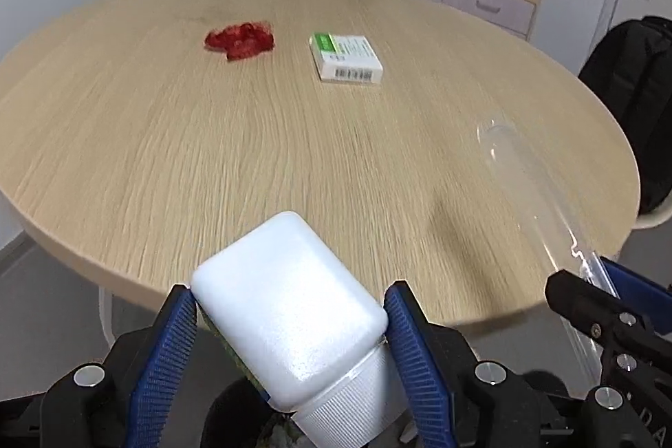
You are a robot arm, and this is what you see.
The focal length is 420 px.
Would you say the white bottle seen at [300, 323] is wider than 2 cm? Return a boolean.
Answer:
True
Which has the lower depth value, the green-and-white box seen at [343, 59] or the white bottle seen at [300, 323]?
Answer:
The white bottle is closer to the camera.
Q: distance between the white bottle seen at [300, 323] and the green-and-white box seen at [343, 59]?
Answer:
Close to 34.4 cm.
